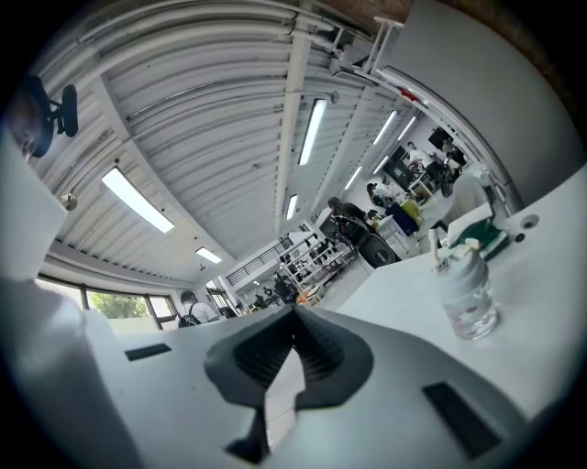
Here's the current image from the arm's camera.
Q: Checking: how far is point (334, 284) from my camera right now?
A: 4284 mm
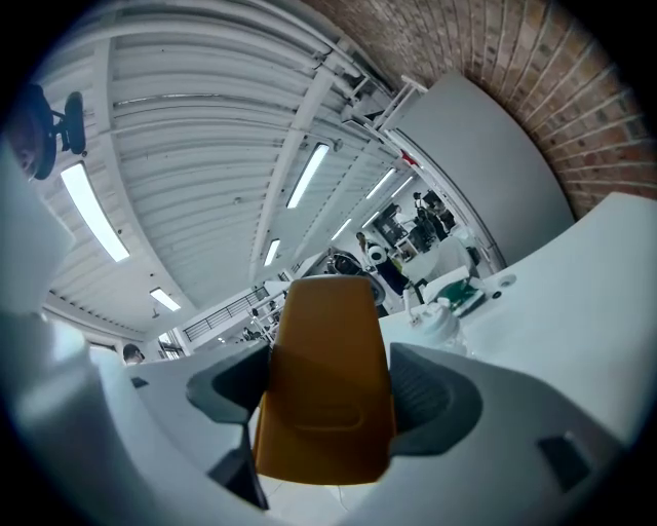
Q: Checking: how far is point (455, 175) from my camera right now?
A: 610 mm
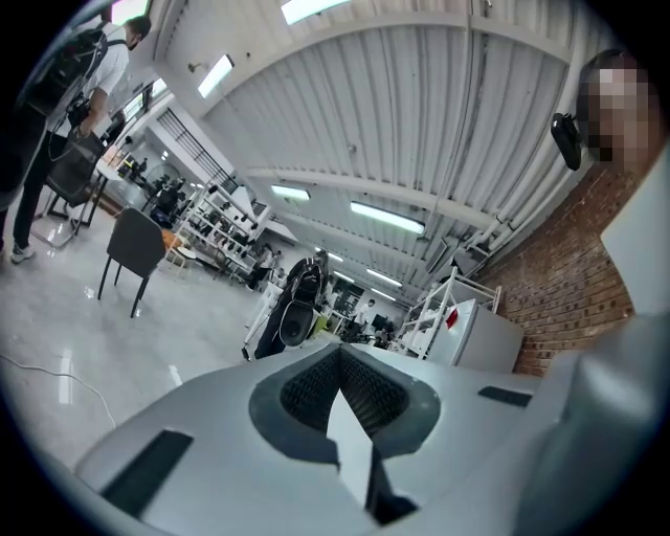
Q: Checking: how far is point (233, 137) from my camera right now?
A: 2737 mm
